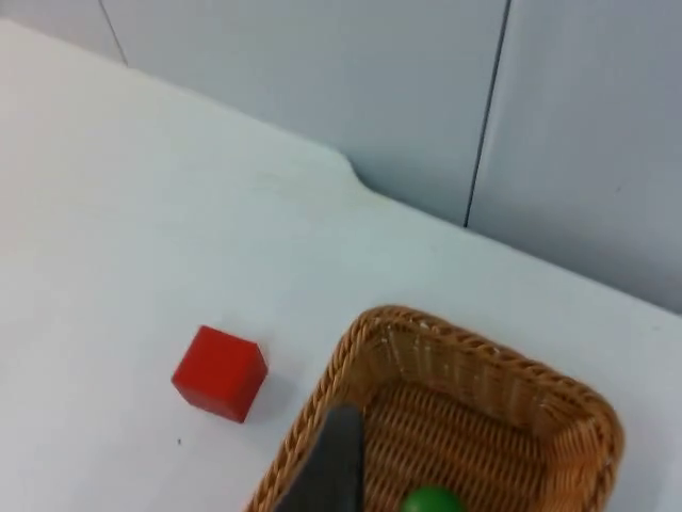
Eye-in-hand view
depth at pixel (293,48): 21.7 in
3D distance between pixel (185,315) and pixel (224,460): 5.1 in
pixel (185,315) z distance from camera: 21.7 in
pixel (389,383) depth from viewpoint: 19.4 in
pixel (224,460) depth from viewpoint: 19.1 in
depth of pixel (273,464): 16.4 in
